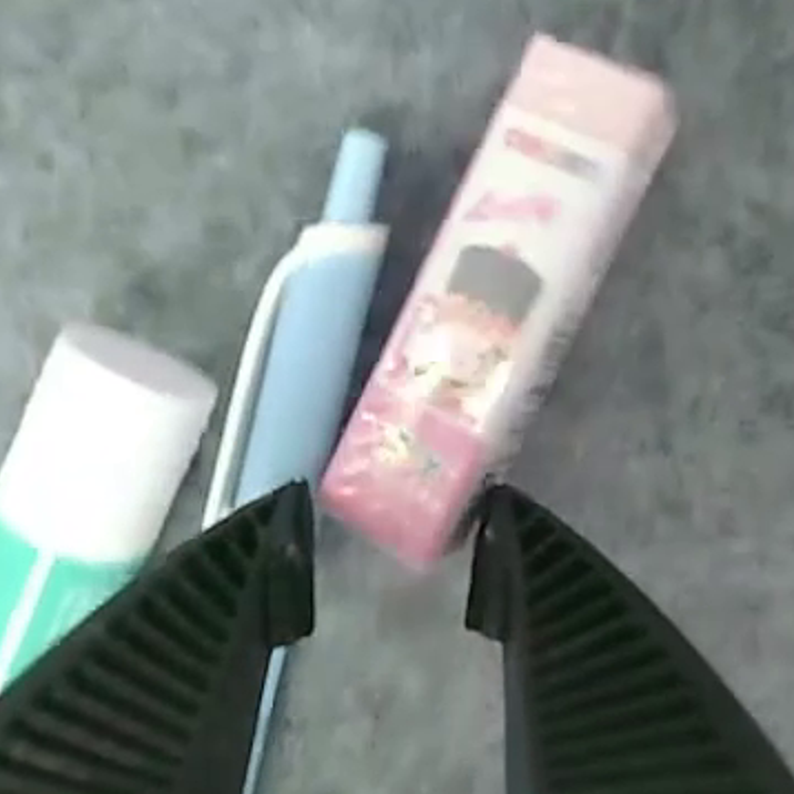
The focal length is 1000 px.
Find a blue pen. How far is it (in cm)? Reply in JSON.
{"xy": [300, 342], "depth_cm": 13.0}
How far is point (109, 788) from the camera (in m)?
0.083
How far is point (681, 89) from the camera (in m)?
0.131
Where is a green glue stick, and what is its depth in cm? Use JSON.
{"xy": [34, 540], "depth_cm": 12.3}
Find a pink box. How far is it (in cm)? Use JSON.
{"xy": [504, 329], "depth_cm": 12.0}
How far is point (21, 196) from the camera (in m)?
0.132
